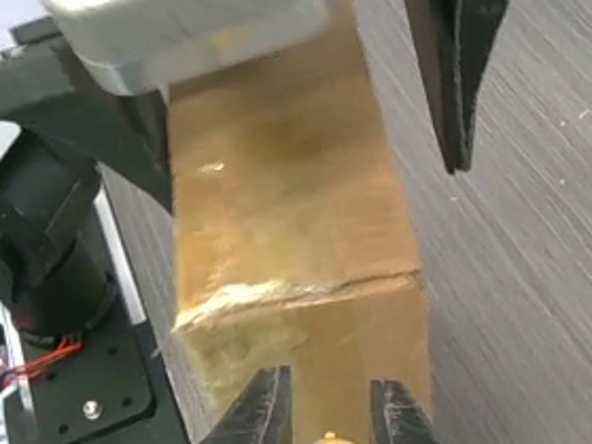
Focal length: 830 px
Query: In this picture, how far from the camera is the spot at pixel [68, 83]?
Result: It's 7.7 inches away.
Query: In this picture, how far from the camera is the spot at pixel [556, 41]?
Result: It's 25.4 inches away.
Query: In this picture, how far from the camera is the spot at pixel [459, 292]?
Result: It's 20.1 inches away.
Query: In this picture, how far from the camera is the spot at pixel [467, 334]?
Result: It's 19.3 inches away.
Query: In this picture, how far from the camera is the spot at pixel [281, 243]?
Result: It's 8.5 inches away.
